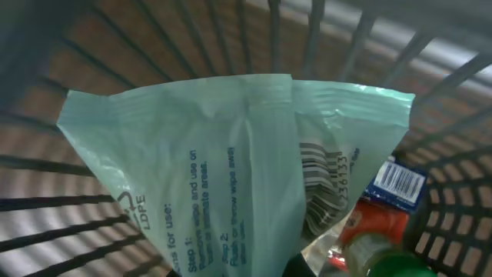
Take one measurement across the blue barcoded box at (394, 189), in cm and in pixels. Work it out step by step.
Real size: about 4.5 cm
Edges: (388, 204), (406, 167)
Apparent size = sqrt((406 - 388)^2 + (204 - 167)^2) = 41 px
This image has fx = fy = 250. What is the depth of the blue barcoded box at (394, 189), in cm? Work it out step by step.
Distance = focal length * real size / apparent size = 250 * 4.5 / 41 = 27.4 cm
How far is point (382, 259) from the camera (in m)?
0.242
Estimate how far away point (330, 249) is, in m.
0.312
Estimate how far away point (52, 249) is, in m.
0.207
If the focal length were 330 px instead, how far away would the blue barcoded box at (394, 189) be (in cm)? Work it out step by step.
Distance = focal length * real size / apparent size = 330 * 4.5 / 41 = 36.2 cm
